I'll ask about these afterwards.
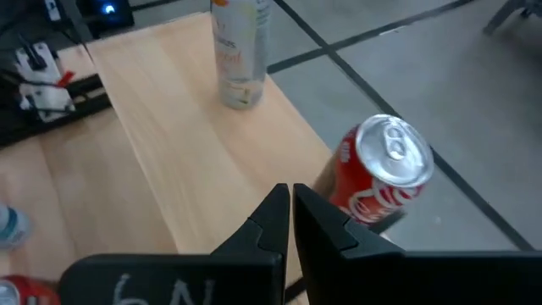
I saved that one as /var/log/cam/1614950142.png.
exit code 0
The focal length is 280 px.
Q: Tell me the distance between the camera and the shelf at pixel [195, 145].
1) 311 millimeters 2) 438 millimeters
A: 1)
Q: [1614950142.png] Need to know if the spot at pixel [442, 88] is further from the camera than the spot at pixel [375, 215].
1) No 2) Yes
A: 2)
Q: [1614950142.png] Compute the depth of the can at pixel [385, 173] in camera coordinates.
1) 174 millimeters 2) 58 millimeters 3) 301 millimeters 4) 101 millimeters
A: 1)
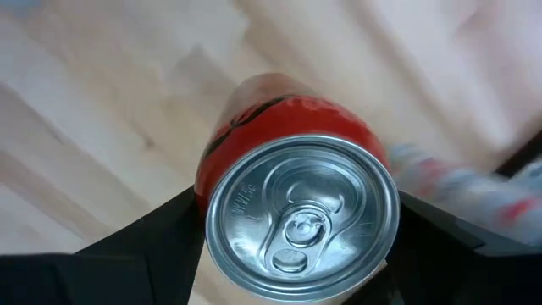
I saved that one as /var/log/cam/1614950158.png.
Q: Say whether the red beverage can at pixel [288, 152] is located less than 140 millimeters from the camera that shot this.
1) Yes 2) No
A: 1)
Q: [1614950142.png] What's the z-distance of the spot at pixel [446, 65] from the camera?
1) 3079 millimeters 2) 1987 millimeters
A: 2)
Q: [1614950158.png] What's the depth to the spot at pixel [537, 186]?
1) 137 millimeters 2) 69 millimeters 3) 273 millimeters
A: 3)
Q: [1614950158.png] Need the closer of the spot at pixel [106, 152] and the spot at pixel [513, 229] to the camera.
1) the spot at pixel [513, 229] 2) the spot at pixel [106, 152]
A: 1)
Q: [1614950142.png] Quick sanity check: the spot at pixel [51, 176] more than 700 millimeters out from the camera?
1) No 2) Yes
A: 1)
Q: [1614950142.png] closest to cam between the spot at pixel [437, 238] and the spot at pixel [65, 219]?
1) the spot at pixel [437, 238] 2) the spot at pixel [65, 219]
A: 2)
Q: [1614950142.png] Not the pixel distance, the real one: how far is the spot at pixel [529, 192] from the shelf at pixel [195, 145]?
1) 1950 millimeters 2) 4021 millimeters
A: 1)
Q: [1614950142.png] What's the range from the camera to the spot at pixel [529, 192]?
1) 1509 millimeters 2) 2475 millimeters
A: 1)
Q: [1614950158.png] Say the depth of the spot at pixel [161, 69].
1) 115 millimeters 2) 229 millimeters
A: 2)
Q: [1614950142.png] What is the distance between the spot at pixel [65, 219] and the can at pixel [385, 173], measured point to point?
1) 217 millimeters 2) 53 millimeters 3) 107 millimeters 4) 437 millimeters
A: 4)
